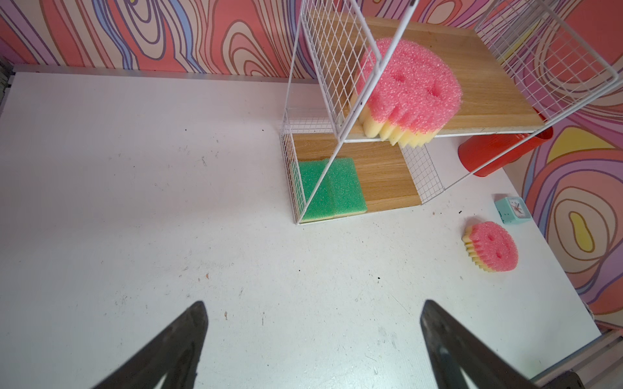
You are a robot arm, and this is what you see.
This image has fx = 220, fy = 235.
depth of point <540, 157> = 595 mm.
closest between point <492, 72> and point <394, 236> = Point <492, 72>.
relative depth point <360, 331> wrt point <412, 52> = 149 mm.
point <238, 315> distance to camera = 334 mm.
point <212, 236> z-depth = 370 mm.
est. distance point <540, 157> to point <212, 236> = 841 mm.
